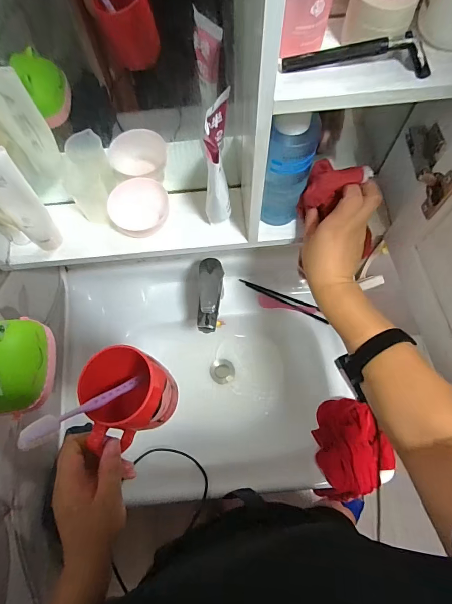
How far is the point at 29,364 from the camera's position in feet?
1.465

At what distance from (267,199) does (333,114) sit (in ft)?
0.583

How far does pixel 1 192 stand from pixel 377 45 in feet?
1.393

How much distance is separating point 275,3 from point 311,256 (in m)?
0.272

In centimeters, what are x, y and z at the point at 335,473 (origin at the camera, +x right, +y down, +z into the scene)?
(19.6, 30.9, 61.9)

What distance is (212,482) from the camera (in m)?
0.816

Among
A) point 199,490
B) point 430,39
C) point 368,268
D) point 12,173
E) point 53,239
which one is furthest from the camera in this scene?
point 368,268

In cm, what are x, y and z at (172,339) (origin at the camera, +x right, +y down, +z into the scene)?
(-12.4, 9.1, 81.5)

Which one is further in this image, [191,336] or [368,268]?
[368,268]

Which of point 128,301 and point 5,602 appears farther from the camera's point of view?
point 128,301

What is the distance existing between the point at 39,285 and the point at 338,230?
0.504 m

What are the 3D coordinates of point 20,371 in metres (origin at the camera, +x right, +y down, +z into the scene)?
(-0.258, 0.088, 0.436)

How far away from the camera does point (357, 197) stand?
43.6 centimetres

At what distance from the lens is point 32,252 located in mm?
534

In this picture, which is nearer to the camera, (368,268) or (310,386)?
(310,386)

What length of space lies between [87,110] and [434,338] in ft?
2.875

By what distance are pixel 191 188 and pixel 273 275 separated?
0.333 metres

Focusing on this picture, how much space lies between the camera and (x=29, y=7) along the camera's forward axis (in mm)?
732

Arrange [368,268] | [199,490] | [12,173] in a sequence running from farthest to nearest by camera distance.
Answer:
1. [368,268]
2. [199,490]
3. [12,173]

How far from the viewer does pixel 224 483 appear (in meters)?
0.813

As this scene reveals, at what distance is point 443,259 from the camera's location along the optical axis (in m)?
0.428

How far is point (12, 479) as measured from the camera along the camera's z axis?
475 millimetres

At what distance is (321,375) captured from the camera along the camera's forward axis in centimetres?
76.9
